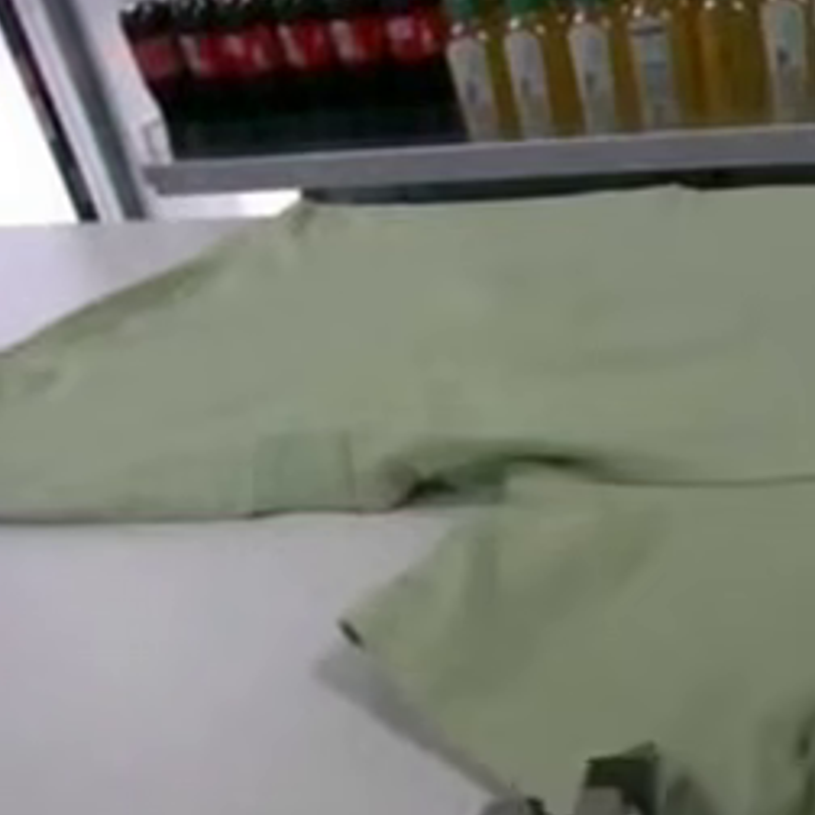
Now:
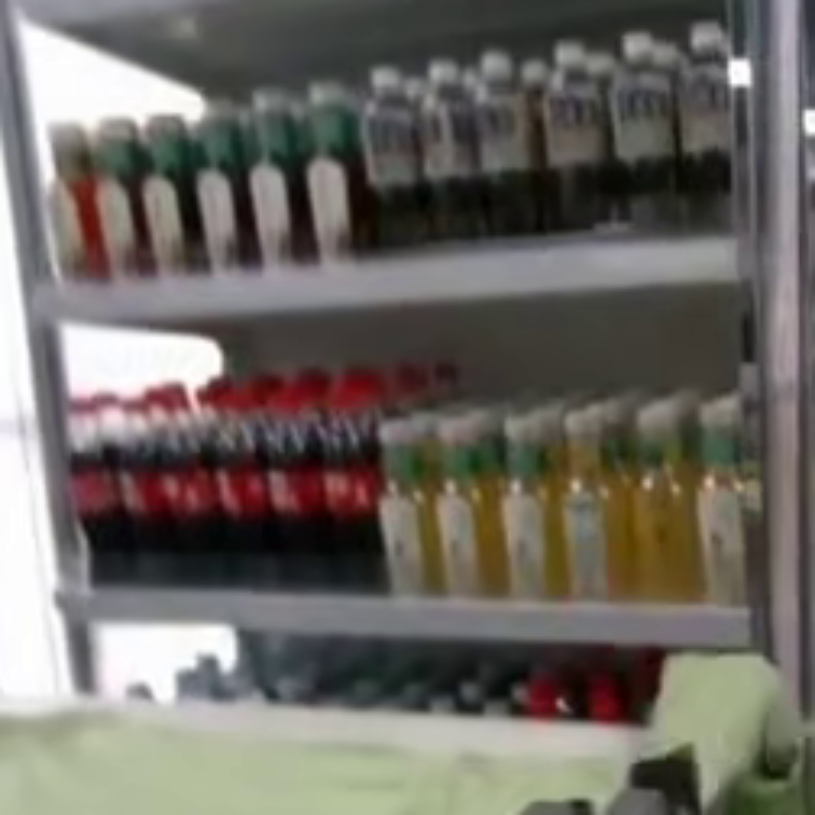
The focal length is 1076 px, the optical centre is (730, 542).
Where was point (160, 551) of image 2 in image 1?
[235, 115]
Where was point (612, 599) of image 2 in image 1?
[683, 127]
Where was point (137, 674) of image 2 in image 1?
hidden
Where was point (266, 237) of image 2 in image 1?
out of view
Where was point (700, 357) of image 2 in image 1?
out of view
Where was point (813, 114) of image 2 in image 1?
out of view
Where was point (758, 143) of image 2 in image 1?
out of view
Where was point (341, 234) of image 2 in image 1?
out of view
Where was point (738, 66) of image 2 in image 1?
out of view
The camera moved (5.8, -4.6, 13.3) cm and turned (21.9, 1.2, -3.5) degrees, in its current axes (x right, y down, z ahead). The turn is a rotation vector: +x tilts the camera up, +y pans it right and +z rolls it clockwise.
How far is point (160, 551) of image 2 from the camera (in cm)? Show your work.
Same point in image 1: (235, 115)
Lens distortion: small
Corrected for the turn = (235, 115) rotated by (-21.9, -1.2, 3.5) degrees = (259, 517)
Parallax in x = 259 - 160 = 99 px
Pixels from centre = 259 - 730 = -471 px
Depth = (focal length * move right - pixels from centre * move ahead) / parallax = (1076 * 5.8 - (-471) * 13.3) / 99 = (6240.8 - (-6264.3)) / 99 = 12505.1 / 99 = 126.3 cm
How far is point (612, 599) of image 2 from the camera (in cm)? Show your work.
Same point in image 1: (683, 127)
Lens distortion: small
Corrected for the turn = (683, 127) rotated by (-21.9, -1.2, 3.5) degrees = (676, 554)
Parallax in x = 676 - 612 = 64 px
Pixels from centre = 676 - 730 = -54 px
Depth = (focal length * move right - pixels from centre * move ahead) / parallax = (1076 * 5.8 - (-54) * 13.3) / 64 = (6240.8 - (-718.2)) / 64 = 6959 / 64 = 108.7 cm
